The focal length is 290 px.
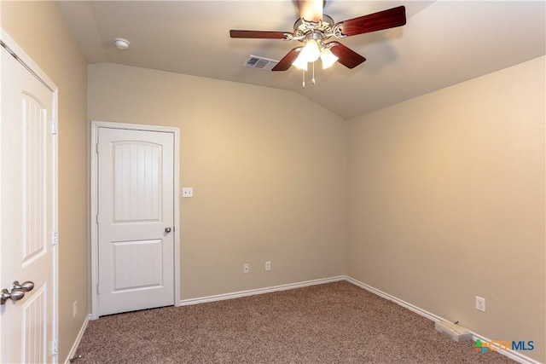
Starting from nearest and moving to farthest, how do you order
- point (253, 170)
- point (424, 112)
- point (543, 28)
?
point (543, 28) → point (424, 112) → point (253, 170)

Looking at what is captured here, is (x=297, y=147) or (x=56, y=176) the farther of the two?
(x=297, y=147)

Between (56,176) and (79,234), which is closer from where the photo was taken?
(56,176)

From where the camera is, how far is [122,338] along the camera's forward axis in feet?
8.75

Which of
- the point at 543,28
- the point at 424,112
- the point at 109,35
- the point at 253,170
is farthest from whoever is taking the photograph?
the point at 253,170

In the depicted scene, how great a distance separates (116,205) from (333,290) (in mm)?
2870

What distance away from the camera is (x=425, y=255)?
315cm

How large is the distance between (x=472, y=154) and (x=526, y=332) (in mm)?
1506

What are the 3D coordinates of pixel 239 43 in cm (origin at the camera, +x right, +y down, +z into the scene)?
(-31, -128, 268)

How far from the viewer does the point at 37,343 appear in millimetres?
1675

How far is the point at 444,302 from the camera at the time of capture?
2939 millimetres

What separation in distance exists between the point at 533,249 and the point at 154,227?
3.51m

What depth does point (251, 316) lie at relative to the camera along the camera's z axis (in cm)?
310

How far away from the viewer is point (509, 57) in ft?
7.59

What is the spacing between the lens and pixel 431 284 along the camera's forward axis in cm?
308

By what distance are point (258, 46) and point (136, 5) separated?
105 cm

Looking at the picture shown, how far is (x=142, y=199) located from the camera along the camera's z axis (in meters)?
3.23

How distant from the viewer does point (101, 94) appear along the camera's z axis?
305cm

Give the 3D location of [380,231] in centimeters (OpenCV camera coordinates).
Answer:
(138, 64, 374)

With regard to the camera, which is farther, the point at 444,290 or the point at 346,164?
the point at 346,164

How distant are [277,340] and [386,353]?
0.93m

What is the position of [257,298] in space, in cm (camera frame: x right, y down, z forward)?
(-19, 144, 359)

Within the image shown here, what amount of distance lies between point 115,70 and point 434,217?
3.72 metres
